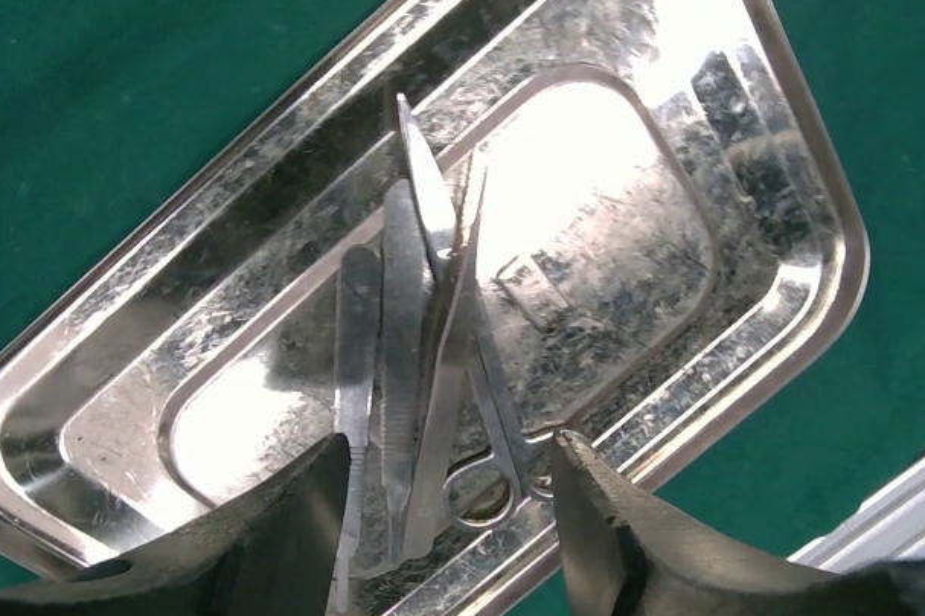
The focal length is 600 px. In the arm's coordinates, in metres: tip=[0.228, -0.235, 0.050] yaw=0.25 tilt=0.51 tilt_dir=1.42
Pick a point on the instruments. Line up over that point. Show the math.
Instruments: pixel (419, 322)
Going straight down, the gripper lands at: (431, 385)
Offset right in the image ~ -0.003 m
Offset up in the image ~ 0.020 m
Image right, in the arm's axes = (cos(yaw), sin(yaw)) = (cos(0.25), sin(0.25)) = (0.969, 0.247)
Image up, in the arm's axes = (-sin(yaw), cos(yaw)) = (-0.247, 0.969)
Move = offset right * image right + offset up * image up = -0.003 * (0.969, 0.247) + 0.020 * (-0.247, 0.969) = (-0.008, 0.019) m
Target = tip + move = (0.228, -0.235) + (-0.008, 0.019) = (0.220, -0.216) m
Length of the move = sqrt((-0.008)**2 + 0.019**2) = 0.021 m
Lined up to begin with (within 0.02 m)? 0.021 >= 0.02, so no
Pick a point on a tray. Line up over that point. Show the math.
Tray: pixel (797, 198)
Going straight down, the gripper lands at: (431, 385)
Offset right in the image ~ 0.115 m
Offset up in the image ~ 0.053 m
Image right, in the arm's axes = (cos(yaw), sin(yaw)) = (cos(0.25), sin(0.25)) = (0.969, 0.247)
Image up, in the arm's axes = (-sin(yaw), cos(yaw)) = (-0.247, 0.969)
Move = offset right * image right + offset up * image up = 0.115 * (0.969, 0.247) + 0.053 * (-0.247, 0.969) = (0.098, 0.080) m
Target = tip + move = (0.228, -0.235) + (0.098, 0.080) = (0.326, -0.155) m
Length of the move = sqrt(0.098**2 + 0.080**2) = 0.127 m
Lined up to begin with (within 0.02 m)? 0.127 >= 0.02, so no
